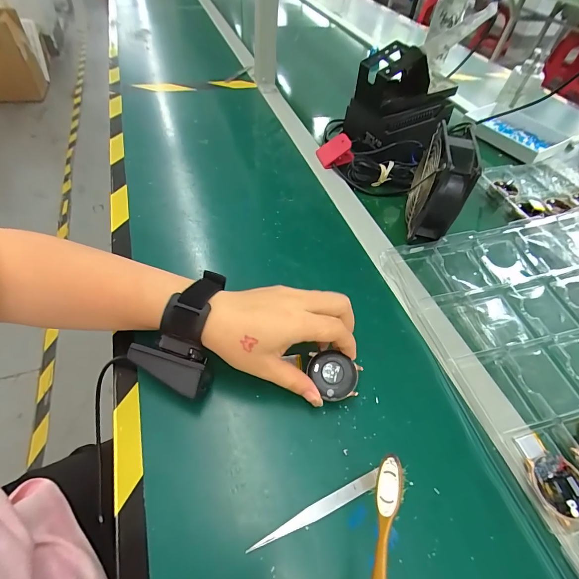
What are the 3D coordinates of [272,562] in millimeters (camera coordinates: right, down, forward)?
(-12, 185, 223)

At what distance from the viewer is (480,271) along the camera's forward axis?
401 millimetres

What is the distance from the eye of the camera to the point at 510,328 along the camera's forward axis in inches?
14.91

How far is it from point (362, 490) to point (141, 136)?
0.650 m

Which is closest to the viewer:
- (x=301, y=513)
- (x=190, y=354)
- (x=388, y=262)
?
(x=301, y=513)

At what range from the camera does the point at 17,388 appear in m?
1.014

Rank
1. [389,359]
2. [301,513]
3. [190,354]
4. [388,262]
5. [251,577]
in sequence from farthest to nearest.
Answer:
1. [388,262]
2. [389,359]
3. [190,354]
4. [301,513]
5. [251,577]

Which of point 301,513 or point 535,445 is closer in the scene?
point 301,513

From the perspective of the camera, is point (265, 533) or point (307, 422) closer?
point (265, 533)

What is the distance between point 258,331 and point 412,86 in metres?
0.502

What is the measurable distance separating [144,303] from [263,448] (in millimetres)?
153

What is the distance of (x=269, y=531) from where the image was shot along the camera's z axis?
9.18 inches

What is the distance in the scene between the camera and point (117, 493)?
0.241 metres

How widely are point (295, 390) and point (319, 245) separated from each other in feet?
0.707

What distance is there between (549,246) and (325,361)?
0.362 metres

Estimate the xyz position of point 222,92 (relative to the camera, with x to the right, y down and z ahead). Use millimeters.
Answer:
(-155, -454, 758)

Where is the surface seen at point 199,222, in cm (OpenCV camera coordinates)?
(-11.9, -8.9, 43.4)

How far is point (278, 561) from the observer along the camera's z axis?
22.4 centimetres

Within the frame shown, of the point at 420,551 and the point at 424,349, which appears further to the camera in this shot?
the point at 424,349

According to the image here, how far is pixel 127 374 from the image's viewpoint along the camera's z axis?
31.0cm

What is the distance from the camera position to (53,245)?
27.9 centimetres

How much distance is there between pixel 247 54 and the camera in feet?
3.713

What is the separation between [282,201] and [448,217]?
22.1 centimetres
